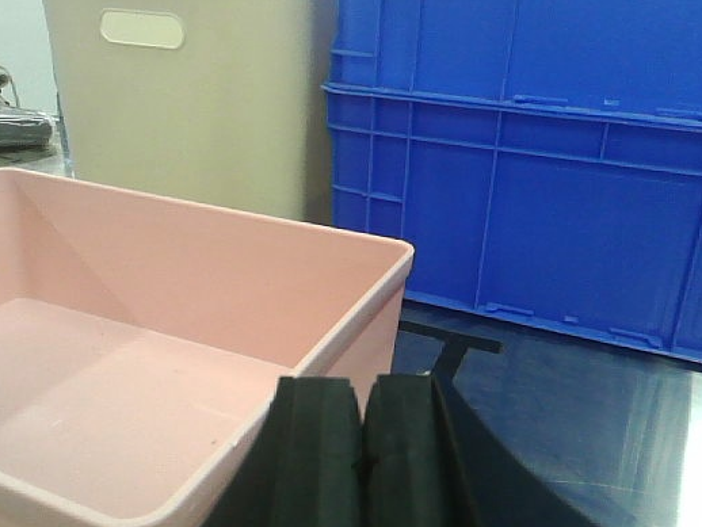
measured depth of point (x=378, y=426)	9.7 cm
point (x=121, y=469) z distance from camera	34.6 cm
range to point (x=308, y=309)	42.0 cm
